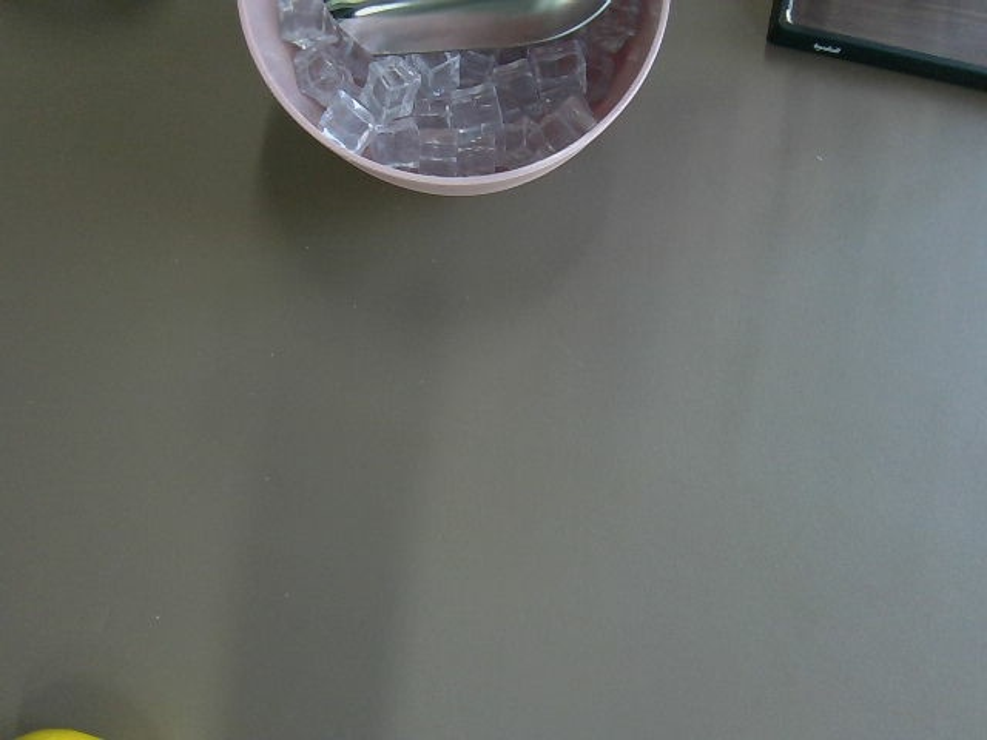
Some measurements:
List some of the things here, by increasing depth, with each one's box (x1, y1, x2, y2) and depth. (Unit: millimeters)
pink bowl: [237, 0, 671, 196], 347 mm
clear ice cube: [541, 96, 595, 153], 351 mm
clear ice cube: [319, 89, 375, 154], 357 mm
clear ice cube: [410, 52, 461, 97], 358 mm
clear ice cube: [498, 117, 547, 170], 359 mm
clear ice cube: [529, 39, 586, 99], 359 mm
clear ice cube: [359, 56, 421, 123], 360 mm
clear ice cube: [460, 49, 497, 88], 360 mm
clear ice cube: [492, 59, 543, 122], 362 mm
clear ice cube: [293, 42, 353, 106], 362 mm
clear ice cube: [369, 117, 421, 171], 363 mm
clear ice cube: [450, 82, 503, 131], 364 mm
clear ice cube: [412, 97, 450, 130], 364 mm
clear ice cube: [456, 130, 498, 176], 364 mm
clear ice cube: [419, 128, 458, 176], 365 mm

